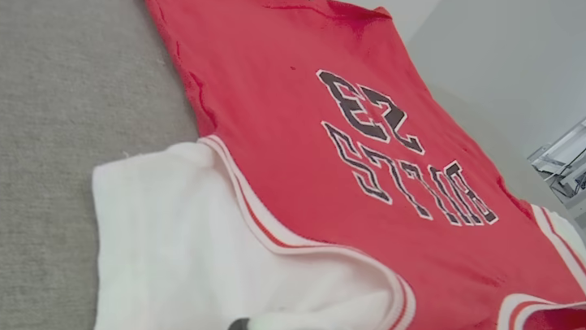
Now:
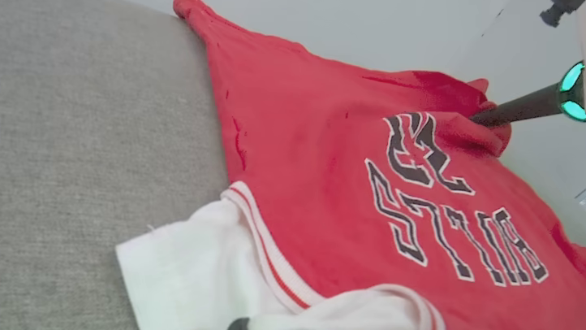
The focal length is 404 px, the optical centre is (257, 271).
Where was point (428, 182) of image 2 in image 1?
[385, 138]
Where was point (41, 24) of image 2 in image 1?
out of view
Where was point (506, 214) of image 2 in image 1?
[457, 168]
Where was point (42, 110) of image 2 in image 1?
[33, 72]
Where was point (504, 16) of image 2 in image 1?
out of view
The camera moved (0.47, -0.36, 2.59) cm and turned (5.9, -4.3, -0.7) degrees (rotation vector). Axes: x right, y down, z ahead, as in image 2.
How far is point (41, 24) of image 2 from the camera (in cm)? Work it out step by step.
Match in image 1: out of view, so can't triangulate
Depth ≈ 20.5 cm
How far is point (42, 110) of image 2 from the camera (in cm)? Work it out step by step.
Match in image 1: (33, 72)
Lens distortion: small
Corrected for the turn = (33, 72) rotated by (-5.9, 4.3, 0.7) degrees = (82, 125)
Shift in x = 82 - 42 = 40 px
Pixels from centre = 82 - 257 = -175 px
Depth = (focal length × move right - pixels from centre × move ahead) / shift = (404 × 0.47 - (-175) × 2.59) / 40 = (189.88 - (-453.25)) / 40 = 643.13 / 40 = 16.1 cm
